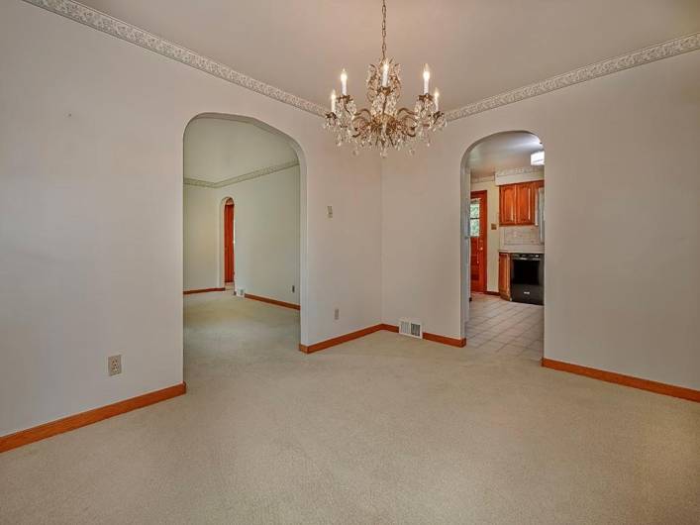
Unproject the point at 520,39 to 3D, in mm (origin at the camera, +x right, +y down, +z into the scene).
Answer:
(1277, -1674, 2424)

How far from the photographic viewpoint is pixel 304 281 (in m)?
3.54

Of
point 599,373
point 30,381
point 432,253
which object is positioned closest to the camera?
point 30,381

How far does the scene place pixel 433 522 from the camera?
1393 millimetres

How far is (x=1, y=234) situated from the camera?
1895mm

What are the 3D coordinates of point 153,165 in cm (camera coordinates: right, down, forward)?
(-149, -73, 245)

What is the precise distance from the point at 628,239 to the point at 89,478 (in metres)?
4.08

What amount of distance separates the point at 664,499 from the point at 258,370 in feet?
9.24

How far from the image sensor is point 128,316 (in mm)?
2359

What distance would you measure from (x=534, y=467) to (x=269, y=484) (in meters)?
1.40

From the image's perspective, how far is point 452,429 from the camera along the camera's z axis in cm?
211

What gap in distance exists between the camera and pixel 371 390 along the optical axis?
2664 millimetres

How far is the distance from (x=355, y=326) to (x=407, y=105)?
263 cm

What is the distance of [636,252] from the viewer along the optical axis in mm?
2729

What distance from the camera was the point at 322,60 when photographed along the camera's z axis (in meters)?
2.71

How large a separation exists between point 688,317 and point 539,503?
217 centimetres

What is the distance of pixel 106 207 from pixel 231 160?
169 inches

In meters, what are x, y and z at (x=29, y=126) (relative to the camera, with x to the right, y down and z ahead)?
(-1.95, -0.83, 1.96)

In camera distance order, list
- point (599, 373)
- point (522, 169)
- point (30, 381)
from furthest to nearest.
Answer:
point (522, 169) → point (599, 373) → point (30, 381)

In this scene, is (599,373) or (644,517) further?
(599,373)

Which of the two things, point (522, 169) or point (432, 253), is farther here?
point (522, 169)

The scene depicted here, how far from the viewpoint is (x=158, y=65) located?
8.05ft

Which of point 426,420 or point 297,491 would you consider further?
point 426,420
